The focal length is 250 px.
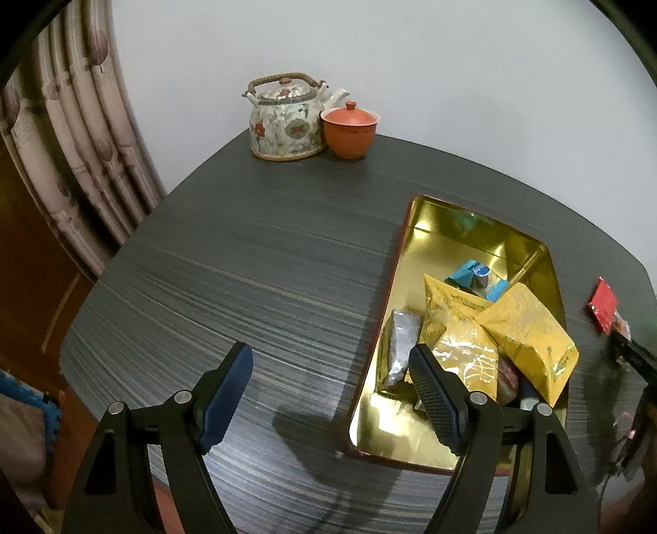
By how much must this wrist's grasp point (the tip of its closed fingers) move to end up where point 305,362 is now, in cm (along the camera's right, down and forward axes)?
(-1.8, 3.1, 6.1)

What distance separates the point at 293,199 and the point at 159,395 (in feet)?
0.864

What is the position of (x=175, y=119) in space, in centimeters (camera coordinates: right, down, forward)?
(-43.0, -44.3, 51.1)

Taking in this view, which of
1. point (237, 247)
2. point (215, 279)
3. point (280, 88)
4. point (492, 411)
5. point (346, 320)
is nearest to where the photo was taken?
point (492, 411)

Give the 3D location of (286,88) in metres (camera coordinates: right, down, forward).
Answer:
(-0.063, -0.284, 0.300)

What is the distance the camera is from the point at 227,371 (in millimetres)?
86

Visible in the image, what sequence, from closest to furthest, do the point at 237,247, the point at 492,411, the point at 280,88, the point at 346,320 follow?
the point at 492,411, the point at 346,320, the point at 237,247, the point at 280,88

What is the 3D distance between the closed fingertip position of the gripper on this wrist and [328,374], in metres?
0.068

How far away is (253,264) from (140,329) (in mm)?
138

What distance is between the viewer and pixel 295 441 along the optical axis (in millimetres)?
155

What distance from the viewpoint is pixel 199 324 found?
0.676 feet

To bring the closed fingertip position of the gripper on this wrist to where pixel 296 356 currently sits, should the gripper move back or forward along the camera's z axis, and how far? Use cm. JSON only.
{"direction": "forward", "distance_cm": 6.3}

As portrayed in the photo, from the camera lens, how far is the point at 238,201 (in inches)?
12.01

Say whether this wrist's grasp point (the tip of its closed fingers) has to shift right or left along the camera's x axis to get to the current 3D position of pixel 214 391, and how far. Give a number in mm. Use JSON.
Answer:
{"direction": "left", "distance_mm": 39}

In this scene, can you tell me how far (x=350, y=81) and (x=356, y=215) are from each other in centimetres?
29.4

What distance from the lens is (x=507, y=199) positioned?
334 mm

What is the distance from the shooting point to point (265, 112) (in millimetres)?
307

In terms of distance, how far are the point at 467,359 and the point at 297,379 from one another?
12.5 cm

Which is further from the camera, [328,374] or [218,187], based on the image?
[218,187]

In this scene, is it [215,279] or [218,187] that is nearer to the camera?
[215,279]

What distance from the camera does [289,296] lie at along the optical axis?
0.740 ft

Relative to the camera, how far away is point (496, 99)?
0.285m

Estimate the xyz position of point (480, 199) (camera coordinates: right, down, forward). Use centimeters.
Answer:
(23.2, -11.9, 32.6)

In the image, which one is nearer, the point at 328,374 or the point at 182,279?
the point at 328,374

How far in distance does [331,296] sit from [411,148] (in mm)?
339

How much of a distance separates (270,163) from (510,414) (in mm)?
405

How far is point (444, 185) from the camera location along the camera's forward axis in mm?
339
